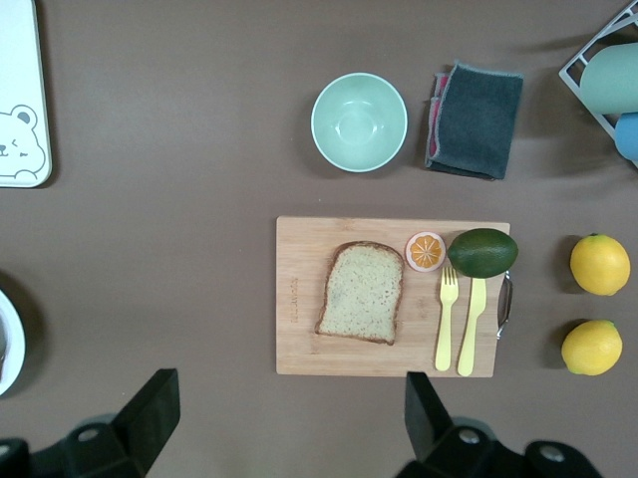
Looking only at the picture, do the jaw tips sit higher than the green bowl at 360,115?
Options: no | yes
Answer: no
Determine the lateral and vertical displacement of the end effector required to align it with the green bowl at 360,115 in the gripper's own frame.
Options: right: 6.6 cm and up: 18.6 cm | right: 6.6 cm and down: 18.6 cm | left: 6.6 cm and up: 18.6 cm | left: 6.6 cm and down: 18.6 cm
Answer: right: 6.6 cm and up: 18.6 cm
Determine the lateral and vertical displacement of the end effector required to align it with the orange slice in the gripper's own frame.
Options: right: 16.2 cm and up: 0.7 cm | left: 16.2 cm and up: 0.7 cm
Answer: right: 16.2 cm and up: 0.7 cm
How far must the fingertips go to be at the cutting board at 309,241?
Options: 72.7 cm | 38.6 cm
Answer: 38.6 cm
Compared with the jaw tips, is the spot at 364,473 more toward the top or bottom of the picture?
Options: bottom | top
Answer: bottom
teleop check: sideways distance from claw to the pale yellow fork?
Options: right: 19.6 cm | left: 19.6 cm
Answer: right: 19.6 cm
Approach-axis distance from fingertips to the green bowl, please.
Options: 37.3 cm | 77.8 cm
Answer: 37.3 cm
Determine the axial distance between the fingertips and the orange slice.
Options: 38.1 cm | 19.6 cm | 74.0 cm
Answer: 38.1 cm
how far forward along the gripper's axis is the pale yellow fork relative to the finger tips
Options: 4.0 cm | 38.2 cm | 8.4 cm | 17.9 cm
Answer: 38.2 cm
